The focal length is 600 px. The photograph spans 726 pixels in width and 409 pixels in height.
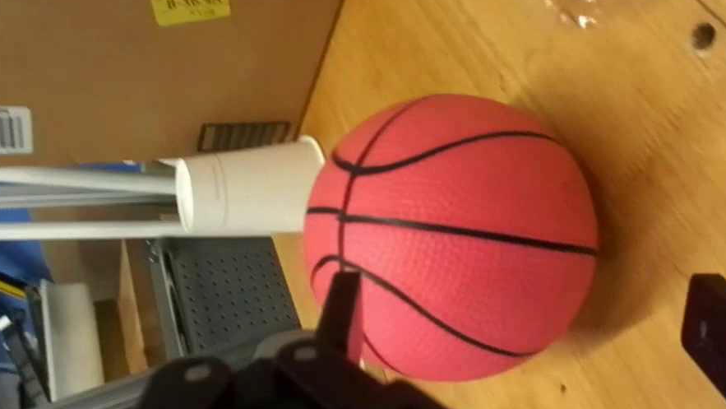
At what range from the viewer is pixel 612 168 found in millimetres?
242

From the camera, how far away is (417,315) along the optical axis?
211 mm

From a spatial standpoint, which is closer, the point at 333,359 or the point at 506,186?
the point at 333,359

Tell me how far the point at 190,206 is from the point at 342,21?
0.189m

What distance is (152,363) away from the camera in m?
1.084

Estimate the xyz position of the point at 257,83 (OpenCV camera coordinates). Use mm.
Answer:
(-83, -96, 488)

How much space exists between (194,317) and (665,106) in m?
1.046

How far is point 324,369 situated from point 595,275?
0.590 ft

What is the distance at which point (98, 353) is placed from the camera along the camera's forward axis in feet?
4.357

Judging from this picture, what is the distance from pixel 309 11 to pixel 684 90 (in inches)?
11.75

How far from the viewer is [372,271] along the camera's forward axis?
21.5 cm

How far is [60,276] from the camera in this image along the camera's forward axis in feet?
4.759

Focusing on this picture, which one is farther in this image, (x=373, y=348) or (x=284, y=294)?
(x=284, y=294)

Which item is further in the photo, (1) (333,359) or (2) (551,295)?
(2) (551,295)

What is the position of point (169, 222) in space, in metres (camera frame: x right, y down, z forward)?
(-0.378, 0.036, 1.224)

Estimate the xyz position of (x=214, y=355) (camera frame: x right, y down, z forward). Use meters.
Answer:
(-0.254, 0.259, 1.058)

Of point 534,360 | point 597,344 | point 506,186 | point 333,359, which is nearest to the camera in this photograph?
point 333,359

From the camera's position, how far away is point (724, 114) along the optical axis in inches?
7.76

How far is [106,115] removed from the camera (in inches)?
18.38

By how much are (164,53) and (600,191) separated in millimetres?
318

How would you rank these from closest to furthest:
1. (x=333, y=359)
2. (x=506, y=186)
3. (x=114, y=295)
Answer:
1. (x=333, y=359)
2. (x=506, y=186)
3. (x=114, y=295)

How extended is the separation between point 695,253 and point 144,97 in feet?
1.285

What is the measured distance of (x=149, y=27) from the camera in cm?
41.4
